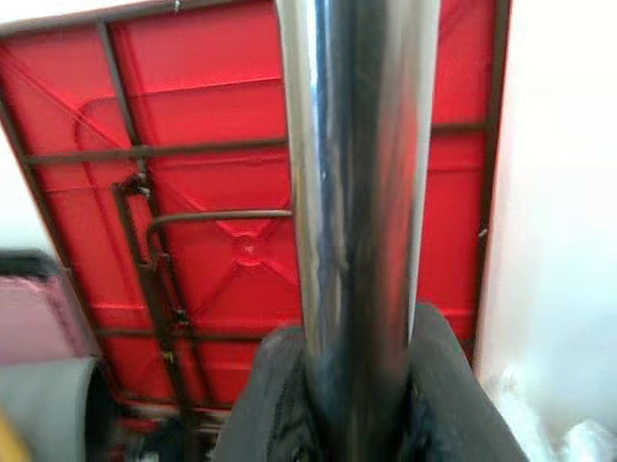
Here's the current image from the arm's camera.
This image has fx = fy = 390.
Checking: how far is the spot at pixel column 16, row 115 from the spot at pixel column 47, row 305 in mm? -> That's roughly 443 mm.
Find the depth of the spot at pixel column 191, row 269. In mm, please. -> That's 817 mm.
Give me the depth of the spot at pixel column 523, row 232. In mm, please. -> I'd estimate 750 mm.
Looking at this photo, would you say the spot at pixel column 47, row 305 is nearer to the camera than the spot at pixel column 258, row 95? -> no
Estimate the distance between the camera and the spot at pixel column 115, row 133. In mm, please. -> 725 mm.
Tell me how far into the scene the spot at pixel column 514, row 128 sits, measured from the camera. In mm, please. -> It's about 668 mm away.
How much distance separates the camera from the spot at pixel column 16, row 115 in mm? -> I'd say 750 mm.
